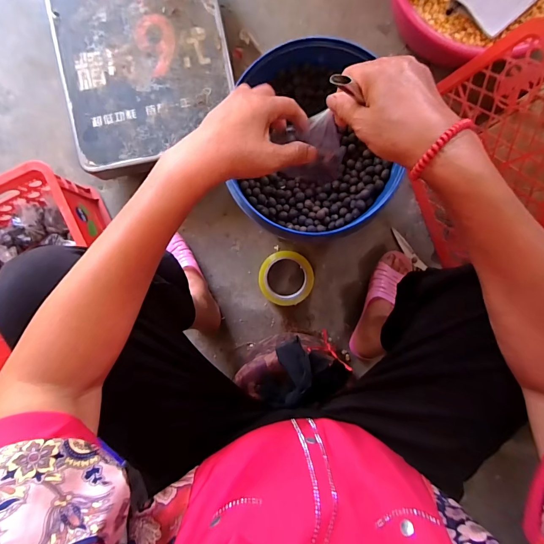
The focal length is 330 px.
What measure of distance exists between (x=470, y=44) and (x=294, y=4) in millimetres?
360

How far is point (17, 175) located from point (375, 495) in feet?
2.274

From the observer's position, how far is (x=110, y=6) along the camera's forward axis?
1.972ft

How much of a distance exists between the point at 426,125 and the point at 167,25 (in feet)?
1.947

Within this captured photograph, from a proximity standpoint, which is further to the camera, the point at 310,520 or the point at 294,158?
the point at 294,158

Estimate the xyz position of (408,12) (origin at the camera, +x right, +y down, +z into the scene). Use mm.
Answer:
(236, -448, 564)

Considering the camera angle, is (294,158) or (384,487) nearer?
(384,487)

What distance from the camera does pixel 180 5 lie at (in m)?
0.600

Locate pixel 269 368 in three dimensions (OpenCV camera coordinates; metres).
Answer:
(-0.004, 0.156, 0.530)

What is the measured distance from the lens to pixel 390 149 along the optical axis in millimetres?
246

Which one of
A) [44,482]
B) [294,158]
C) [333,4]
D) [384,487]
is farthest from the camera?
[333,4]

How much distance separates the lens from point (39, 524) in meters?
0.174

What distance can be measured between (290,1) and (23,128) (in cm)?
63.4

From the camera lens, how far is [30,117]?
0.709 meters

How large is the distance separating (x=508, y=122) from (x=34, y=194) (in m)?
0.854

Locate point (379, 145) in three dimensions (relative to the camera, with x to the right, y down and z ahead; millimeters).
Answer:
(83, -98, 252)

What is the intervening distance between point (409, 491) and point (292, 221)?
1.230ft

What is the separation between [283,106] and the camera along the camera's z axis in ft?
0.979

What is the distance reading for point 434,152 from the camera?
225 millimetres

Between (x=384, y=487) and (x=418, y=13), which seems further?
(x=418, y=13)

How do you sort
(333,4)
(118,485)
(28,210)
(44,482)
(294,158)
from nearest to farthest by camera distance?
1. (44,482)
2. (118,485)
3. (294,158)
4. (28,210)
5. (333,4)

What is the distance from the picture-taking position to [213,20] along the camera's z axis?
1.951ft

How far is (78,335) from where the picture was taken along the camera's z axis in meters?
0.236
